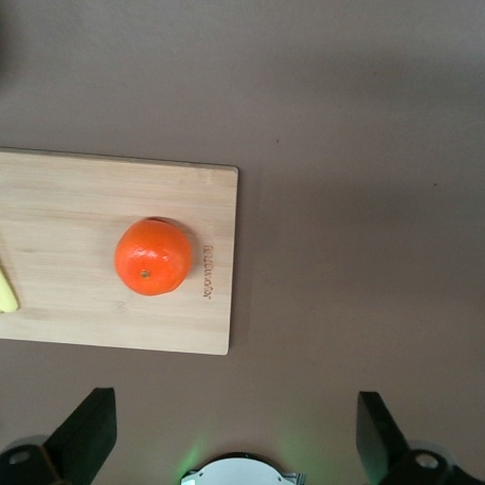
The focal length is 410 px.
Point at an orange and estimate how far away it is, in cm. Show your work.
Location: (154, 255)
Edges: (114, 256), (193, 256)
Size in pixels = 193 - 114 = 79 px
True size: about 7.5 cm
Depth = focal length * true size / size in pixels = 410 * 7.5 / 79 = 38.9 cm
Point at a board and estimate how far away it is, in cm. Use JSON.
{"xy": [57, 248], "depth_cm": 44.3}
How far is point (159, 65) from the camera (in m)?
0.364
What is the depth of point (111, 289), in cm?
47.1
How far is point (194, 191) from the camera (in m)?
0.410
